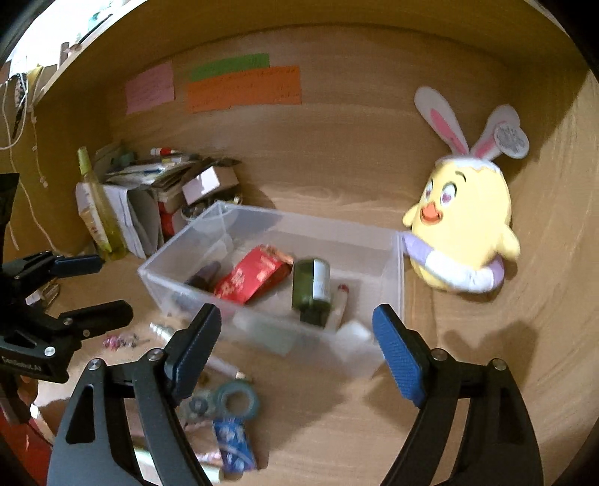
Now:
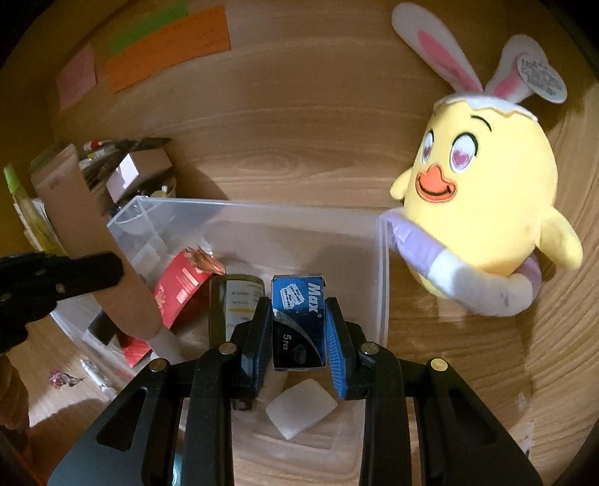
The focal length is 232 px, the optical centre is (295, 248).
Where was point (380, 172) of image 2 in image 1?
[396, 205]
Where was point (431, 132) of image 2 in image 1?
[431, 180]
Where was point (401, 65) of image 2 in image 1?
[416, 130]
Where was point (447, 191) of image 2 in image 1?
[438, 217]
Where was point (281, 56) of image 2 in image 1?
[336, 115]
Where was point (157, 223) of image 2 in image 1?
[227, 225]
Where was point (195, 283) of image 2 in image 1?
[273, 268]
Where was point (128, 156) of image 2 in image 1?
[211, 169]
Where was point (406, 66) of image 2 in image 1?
[420, 131]
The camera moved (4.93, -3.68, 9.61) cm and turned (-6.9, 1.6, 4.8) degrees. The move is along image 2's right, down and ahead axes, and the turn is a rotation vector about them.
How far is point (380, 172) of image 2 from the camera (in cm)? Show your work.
Same point in image 1: (396, 205)
Lens distortion: too large to triangulate
Estimated depth ≈ 25.1 cm
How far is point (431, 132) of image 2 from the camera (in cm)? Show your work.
Same point in image 1: (431, 180)
Lens distortion: too large to triangulate
Estimated depth ≈ 14.6 cm
